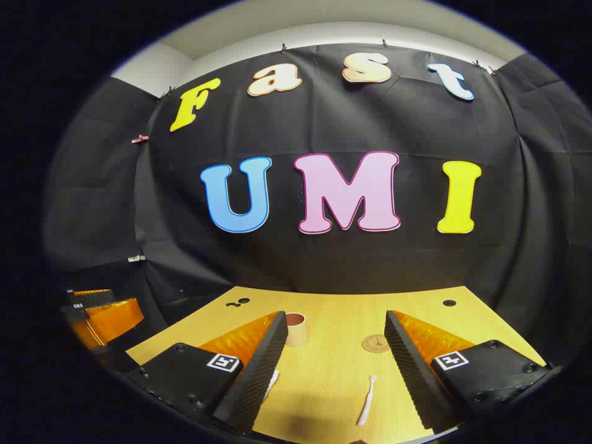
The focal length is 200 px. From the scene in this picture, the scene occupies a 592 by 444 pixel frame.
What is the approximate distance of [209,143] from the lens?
711 millimetres

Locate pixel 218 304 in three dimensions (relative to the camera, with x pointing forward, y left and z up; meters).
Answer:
(0.725, 0.339, -0.381)

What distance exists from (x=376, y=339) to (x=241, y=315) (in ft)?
1.56

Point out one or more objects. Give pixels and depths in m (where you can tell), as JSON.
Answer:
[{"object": "toothpaste", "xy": [271, 382]}, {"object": "round brown coaster", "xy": [375, 343], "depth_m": 0.411}, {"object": "white toothbrush", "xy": [368, 400]}]

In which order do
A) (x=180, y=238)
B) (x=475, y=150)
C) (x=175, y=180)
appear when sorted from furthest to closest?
(x=180, y=238), (x=175, y=180), (x=475, y=150)

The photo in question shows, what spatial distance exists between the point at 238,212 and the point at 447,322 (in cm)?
85.1

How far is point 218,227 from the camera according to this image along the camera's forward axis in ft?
2.58

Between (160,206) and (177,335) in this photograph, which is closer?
(177,335)

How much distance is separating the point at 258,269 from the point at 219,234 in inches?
9.32

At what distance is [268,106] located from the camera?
0.63m

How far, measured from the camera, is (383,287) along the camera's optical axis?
68.7 cm

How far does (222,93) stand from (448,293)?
1.35m

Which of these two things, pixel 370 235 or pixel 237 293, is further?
pixel 237 293

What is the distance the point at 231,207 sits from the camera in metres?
0.74

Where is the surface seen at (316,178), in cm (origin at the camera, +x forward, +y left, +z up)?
(64.3, -6.6, 16.4)

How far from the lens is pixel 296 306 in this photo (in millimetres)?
687

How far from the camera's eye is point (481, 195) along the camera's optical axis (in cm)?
48.5

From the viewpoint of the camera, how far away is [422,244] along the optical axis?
1.990 ft
